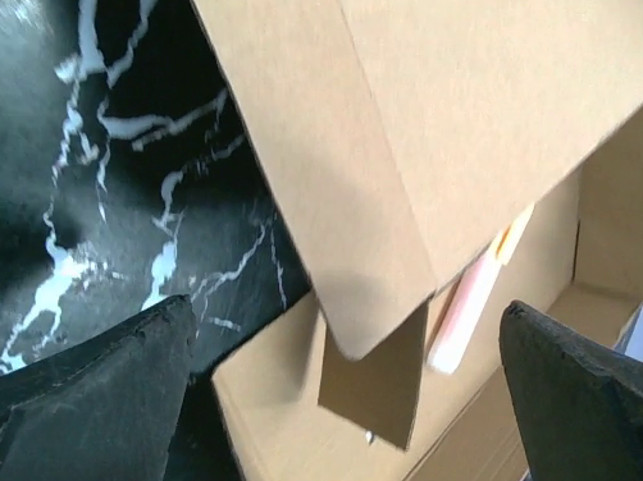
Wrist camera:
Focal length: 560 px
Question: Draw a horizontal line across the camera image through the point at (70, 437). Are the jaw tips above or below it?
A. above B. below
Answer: A.

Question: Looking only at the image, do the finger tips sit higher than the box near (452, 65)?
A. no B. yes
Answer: A.

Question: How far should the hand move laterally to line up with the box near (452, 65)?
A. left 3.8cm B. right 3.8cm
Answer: B.

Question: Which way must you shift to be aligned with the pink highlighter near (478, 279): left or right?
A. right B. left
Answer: A.

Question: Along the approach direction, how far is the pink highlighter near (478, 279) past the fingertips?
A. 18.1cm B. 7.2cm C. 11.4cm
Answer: C.

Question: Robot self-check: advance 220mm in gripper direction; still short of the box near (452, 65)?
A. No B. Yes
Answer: A.

